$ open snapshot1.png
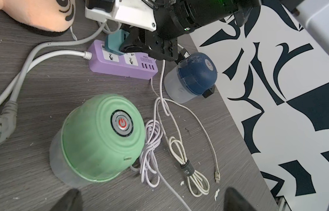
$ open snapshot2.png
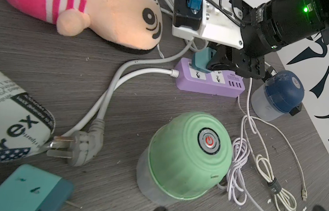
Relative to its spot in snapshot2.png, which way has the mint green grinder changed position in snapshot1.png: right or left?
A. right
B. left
B.
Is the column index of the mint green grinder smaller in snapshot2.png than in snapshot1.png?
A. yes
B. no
B.
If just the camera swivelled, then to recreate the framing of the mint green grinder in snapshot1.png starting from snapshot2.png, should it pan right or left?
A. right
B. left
A.
